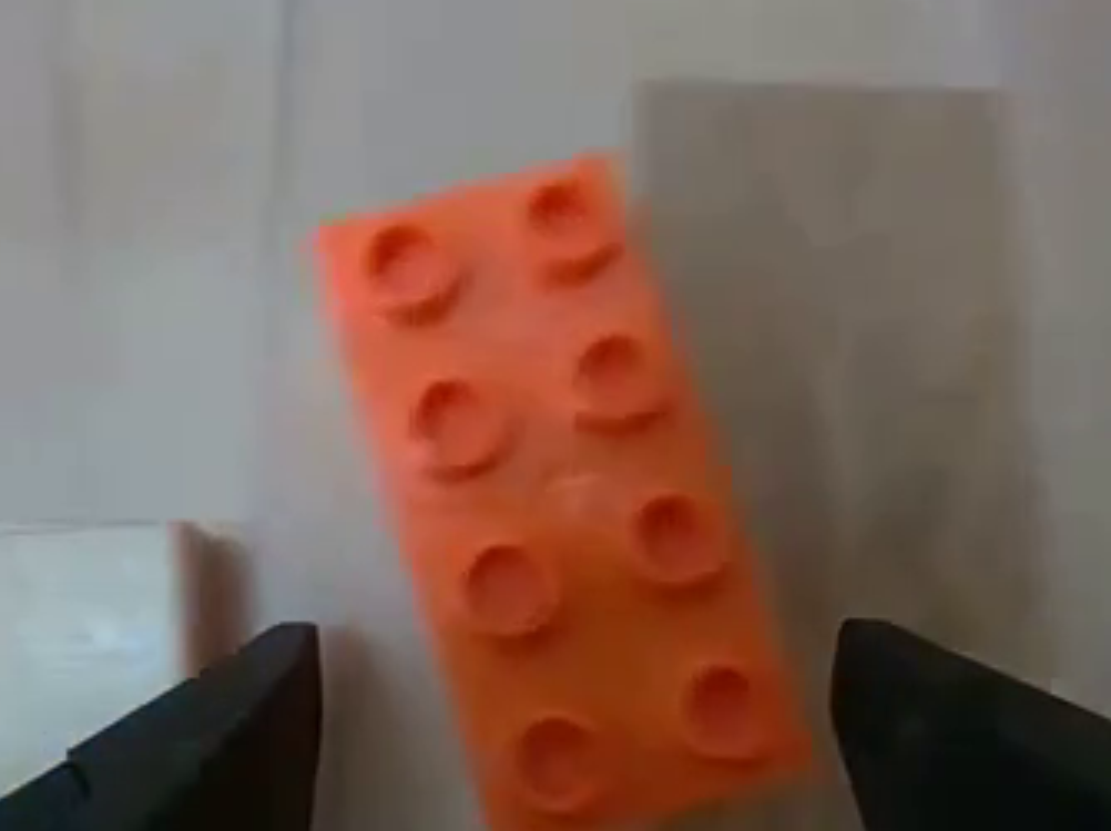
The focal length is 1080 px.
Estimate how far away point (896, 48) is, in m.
0.137
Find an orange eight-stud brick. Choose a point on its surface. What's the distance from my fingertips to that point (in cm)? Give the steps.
Where the fingertips would meet: at (576, 678), depth ≈ 11.0 cm
Orange eight-stud brick: at (563, 496), depth ≈ 10.3 cm
Ahead = object depth - fingertip depth = 10.3 - 11.0 = -0.7 cm
Right of the fingertips ≈ -0.2 cm
Down from the fingertips ≈ -1.8 cm
Straight-line distance = √(ahead² + right² + down²) = √((-0.7)² + (-0.2)² + (-1.8)²) = 1.9 cm
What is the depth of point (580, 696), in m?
0.098
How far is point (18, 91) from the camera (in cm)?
13.0
